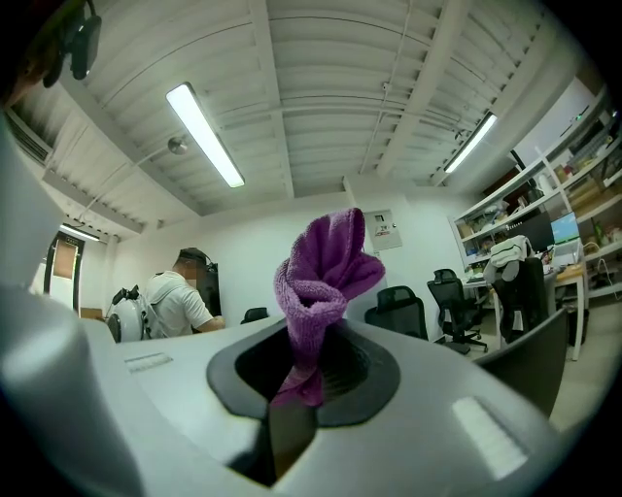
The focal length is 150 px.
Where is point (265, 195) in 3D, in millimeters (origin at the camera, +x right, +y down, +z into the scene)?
(-710, -791, 2205)

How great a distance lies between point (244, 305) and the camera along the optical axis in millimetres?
1741

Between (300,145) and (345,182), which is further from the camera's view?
(345,182)

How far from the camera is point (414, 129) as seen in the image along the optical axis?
3.815ft

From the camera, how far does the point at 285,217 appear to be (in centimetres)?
209.1

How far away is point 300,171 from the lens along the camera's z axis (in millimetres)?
1910

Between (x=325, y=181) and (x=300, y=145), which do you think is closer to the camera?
(x=300, y=145)

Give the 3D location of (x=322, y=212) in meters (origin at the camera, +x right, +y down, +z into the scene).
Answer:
(0.169, -0.490, 2.116)

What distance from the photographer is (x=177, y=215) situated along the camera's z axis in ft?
6.69

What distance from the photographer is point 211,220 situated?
2.09 metres

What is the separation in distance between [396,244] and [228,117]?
2.29m

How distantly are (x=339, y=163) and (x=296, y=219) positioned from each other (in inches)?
39.58

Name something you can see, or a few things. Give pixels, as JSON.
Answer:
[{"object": "cloth", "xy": [325, 282]}]

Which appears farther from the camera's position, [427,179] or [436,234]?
[427,179]

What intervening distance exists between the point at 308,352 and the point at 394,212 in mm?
2228

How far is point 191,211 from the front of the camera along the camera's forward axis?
1925 mm

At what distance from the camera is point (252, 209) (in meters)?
2.14

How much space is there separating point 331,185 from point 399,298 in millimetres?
1915
